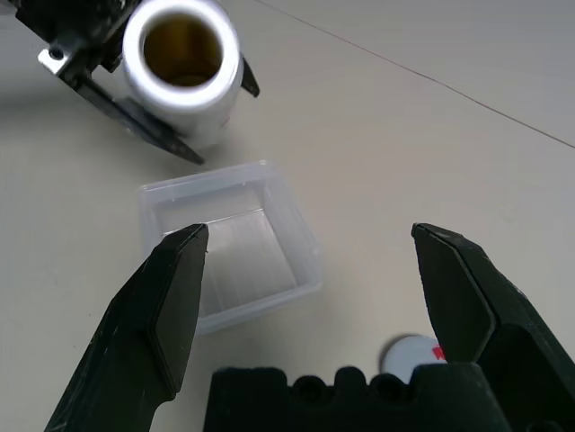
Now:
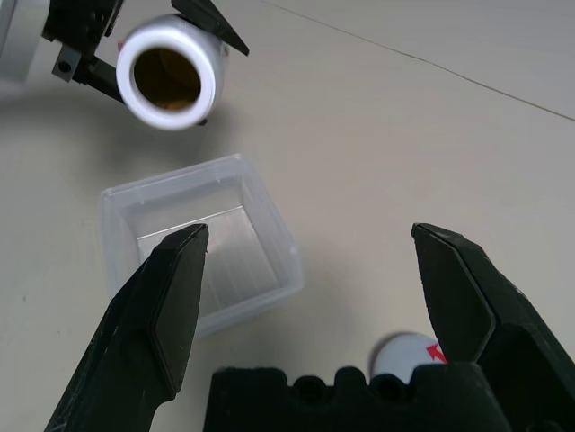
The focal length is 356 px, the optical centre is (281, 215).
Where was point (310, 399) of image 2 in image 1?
on the gripper
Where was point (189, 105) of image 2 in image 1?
moved
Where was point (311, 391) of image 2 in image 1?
on the gripper
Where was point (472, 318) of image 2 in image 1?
on the gripper
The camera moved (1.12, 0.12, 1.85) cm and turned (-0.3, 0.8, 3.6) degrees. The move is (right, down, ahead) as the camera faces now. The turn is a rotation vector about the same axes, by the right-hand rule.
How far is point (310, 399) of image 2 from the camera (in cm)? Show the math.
In image 1: it moves with the camera, so can't triangulate
Estimated depth ≈ 6.2 cm
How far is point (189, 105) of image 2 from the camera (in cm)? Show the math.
In image 1: it moved, so can't triangulate
Estimated depth ≈ 18.7 cm
